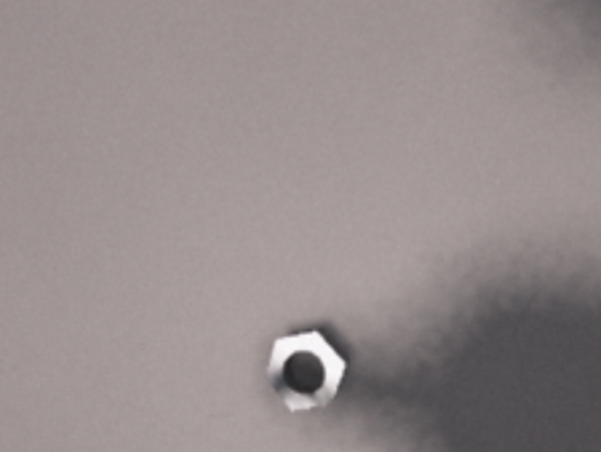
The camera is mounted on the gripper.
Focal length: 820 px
the nut @ <292, 383> depth: 0.185 m
point <273, 209> ↔ point <4, 367> distance: 0.082 m
point <466, 22> z distance from camera: 0.180 m
point <447, 306> depth estimate: 0.182 m
point <52, 212> depth: 0.204 m
lens-to-point <273, 209> distance: 0.191 m
3D distance between point <52, 212> and the nut @ <292, 383>: 0.074 m
